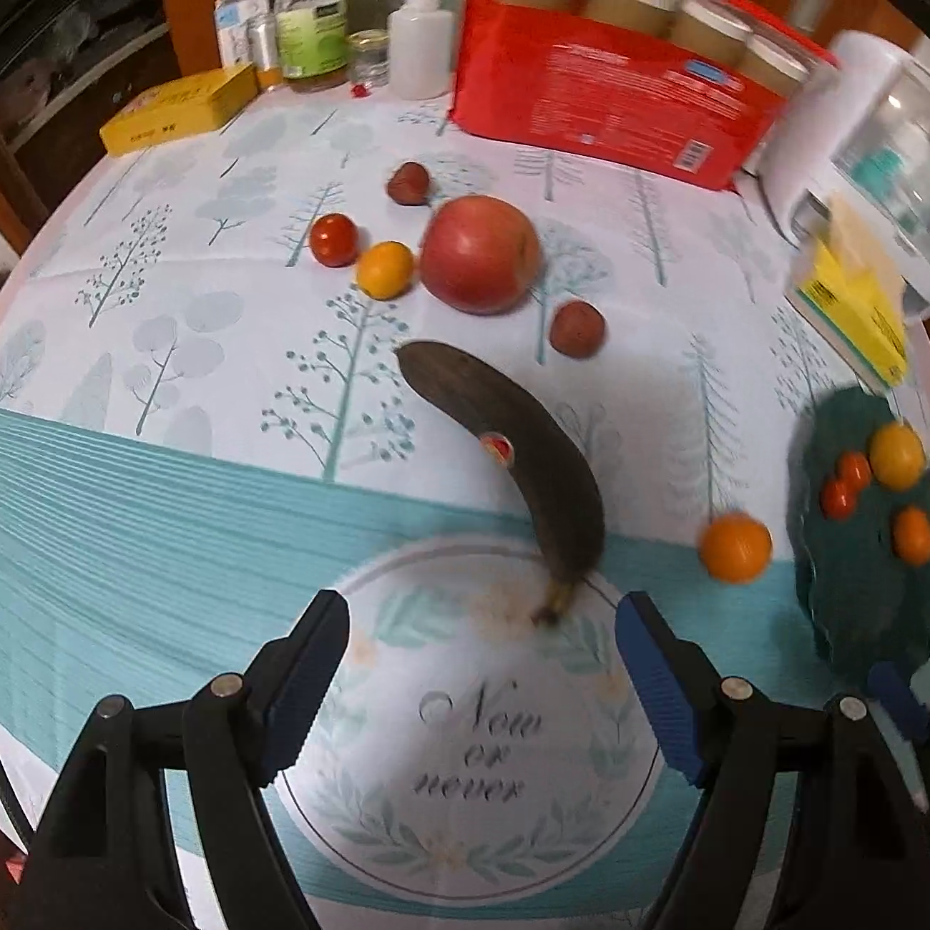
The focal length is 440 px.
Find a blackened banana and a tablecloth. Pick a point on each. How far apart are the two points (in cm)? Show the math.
Blackened banana: at (523, 466), depth ~ 19.5 cm
Tablecloth: at (122, 516), depth ~ 18.9 cm
Gap across the image ~ 22.2 cm
Depth gap = 19.5 - 18.9 = 0.6 cm
Distance = sqrt(gap across the image**2 + depth gap**2) = sqrt(22.2**2 + 0.6**2) = 22.2 cm
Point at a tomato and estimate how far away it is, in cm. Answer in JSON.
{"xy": [333, 240], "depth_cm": 22.3}
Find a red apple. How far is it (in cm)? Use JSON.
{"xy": [480, 255], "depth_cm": 19.5}
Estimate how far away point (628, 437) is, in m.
0.23
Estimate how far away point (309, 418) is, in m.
0.22
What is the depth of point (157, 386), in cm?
21.0
